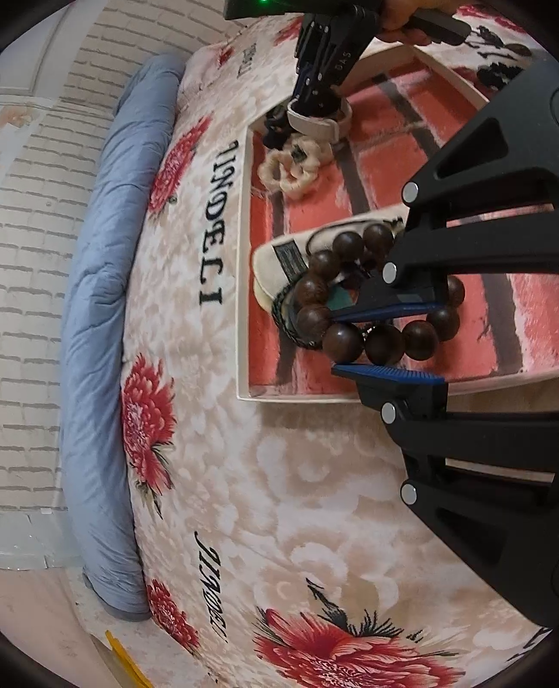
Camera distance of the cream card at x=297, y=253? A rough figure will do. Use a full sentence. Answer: Along the camera's viewing axis, the cream card at x=297, y=253 is 17 centimetres out.
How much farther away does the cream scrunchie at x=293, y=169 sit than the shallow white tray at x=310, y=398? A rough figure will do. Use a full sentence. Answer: Along the optical axis, the cream scrunchie at x=293, y=169 is offset behind the shallow white tray at x=310, y=398 by 4 centimetres.
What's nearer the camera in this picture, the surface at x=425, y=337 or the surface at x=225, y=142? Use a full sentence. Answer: Of the surface at x=225, y=142 and the surface at x=425, y=337, the one nearer the lens is the surface at x=425, y=337.
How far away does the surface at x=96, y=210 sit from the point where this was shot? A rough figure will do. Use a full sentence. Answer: The surface at x=96, y=210 appears at a camera distance of 56 centimetres.
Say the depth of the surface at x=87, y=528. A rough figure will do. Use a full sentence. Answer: The surface at x=87, y=528 lies at roughly 42 centimetres from the camera.
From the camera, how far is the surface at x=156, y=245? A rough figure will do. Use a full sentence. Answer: The estimated depth of the surface at x=156, y=245 from the camera is 47 centimetres.
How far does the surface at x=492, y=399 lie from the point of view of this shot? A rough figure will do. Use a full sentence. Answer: The surface at x=492, y=399 appears at a camera distance of 11 centimetres.
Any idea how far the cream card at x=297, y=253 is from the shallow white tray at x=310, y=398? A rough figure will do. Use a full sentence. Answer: In the real scene, the cream card at x=297, y=253 and the shallow white tray at x=310, y=398 are separated by 10 centimetres, point to point.
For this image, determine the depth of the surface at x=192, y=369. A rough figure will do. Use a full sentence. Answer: The camera depth at the surface at x=192, y=369 is 32 centimetres.
